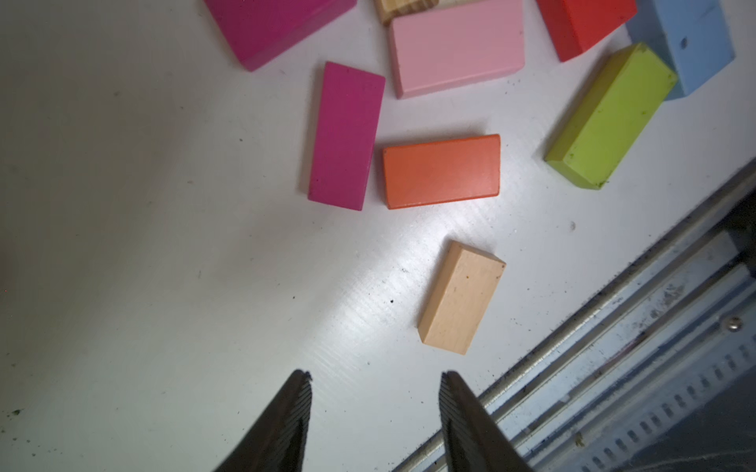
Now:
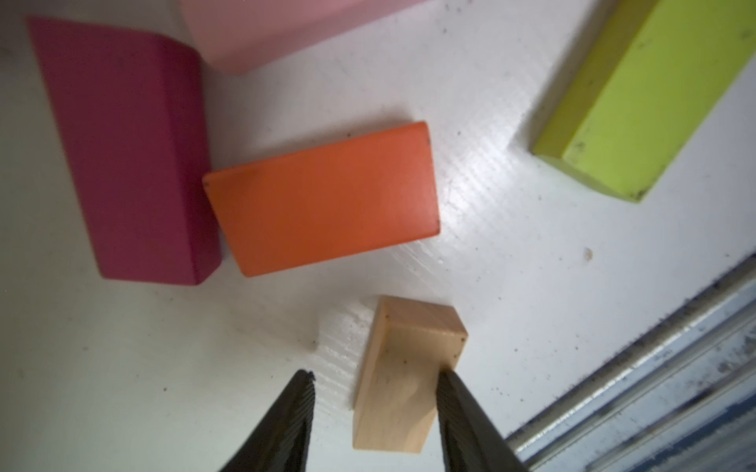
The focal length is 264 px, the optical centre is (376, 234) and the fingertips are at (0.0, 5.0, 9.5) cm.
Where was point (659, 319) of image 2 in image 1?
[614, 275]
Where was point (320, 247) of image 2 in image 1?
[434, 196]
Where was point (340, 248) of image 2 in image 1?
[444, 197]
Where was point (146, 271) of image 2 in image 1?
[335, 198]
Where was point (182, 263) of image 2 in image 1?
[357, 196]
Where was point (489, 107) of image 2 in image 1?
[523, 133]
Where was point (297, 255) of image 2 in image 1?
[421, 199]
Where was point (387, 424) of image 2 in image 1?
[448, 325]
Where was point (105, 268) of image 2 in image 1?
[312, 194]
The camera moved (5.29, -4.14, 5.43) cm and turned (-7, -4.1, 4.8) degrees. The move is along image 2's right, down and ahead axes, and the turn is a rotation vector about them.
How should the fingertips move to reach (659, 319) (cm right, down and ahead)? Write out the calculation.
In image 1: (614, 275)
Lens distortion: small
Corrected for the turn = (614, 275) rotated by (7, 4.1, -4.8) degrees = (650, 222)
Shift in y = 222 - 319 = -97 px
Pixels from centre = 222 - 234 = -12 px
Depth = (focal length · move down - pixels from centre · move ahead) / shift = (264 · (-4.14) - (-12) · 5.43) / (-97) = (-1092.96 - (-65.16)) / (-97) = -1027.8 / (-97) = 10.6 cm
Right of the camera ≈ 11.4 cm
Down from the camera ≈ 3.2 cm
Offset = (right, down, depth) - fingertips = (11.4, 3.2, 10.6) - (0.0, 5.0, 9.5) = (11.4, -1.8, 1.1) cm
Is that point where the fingertips would close? no
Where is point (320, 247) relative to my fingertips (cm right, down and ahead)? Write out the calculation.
In image 1: (434, 196)
Lens distortion: small
Corrected for the turn = (434, 196) rotated by (7, 4.1, -4.8) degrees = (451, 155)
Shift in x = 451 - 320 = 131 px
Pixels from centre = 451 - 376 = 75 px
Depth = (focal length · move right - pixels from centre · move ahead) / shift = (264 · 5.29 - 75 · 5.43) / 131 = (1396.56 - 407.25) / 131 = 989.31 / 131 = 7.6 cm
Right of the camera = (x - centre x) · depth / focal length = (320 - 376) · 7.6 / 264 = -1.6 cm
Down from the camera = (y - centre y) · depth / focal length = (247 - 234) · 7.6 / 264 = 0.4 cm
Offset = (right, down, depth) - fingertips = (-1.6, 0.4, 7.6) - (0.0, 5.0, 9.5) = (-1.6, -4.6, -1.9) cm
Is that point where the fingertips would close? no
